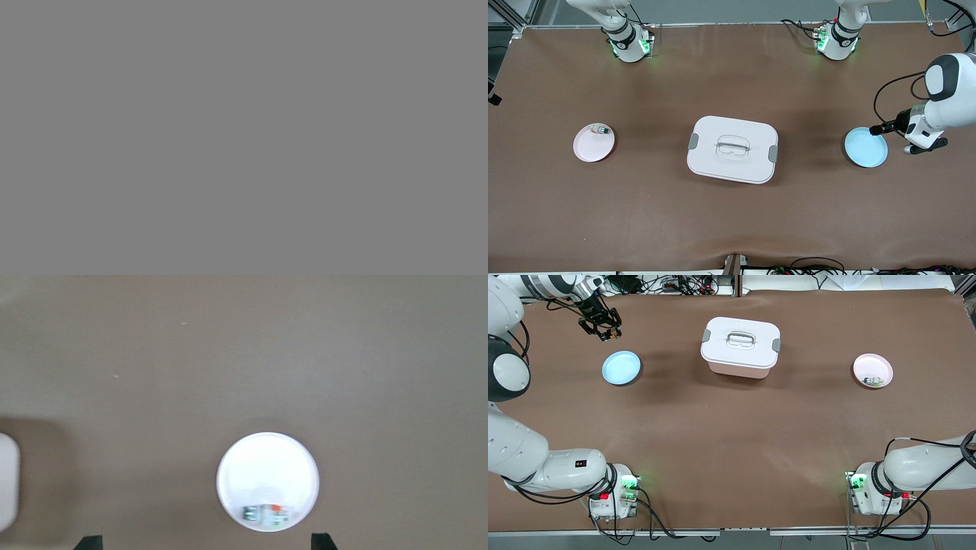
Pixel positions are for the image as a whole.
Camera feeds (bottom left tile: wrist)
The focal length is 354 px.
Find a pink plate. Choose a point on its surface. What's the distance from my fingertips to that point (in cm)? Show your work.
Where the fingertips would meet: at (208, 541), depth ≈ 16.4 cm
Pink plate: at (266, 482), depth ≈ 66.8 cm
Ahead = object depth − fingertip depth = 66.8 − 16.4 = 50.4 cm
Right of the fingertips ≈ 7.8 cm
Down from the fingertips ≈ 7.1 cm
Distance = √(ahead² + right² + down²) = √(50.4² + 7.8² + 7.1²) = 51.5 cm
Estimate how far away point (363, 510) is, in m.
0.658
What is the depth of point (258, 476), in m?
0.670
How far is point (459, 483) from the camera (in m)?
0.645
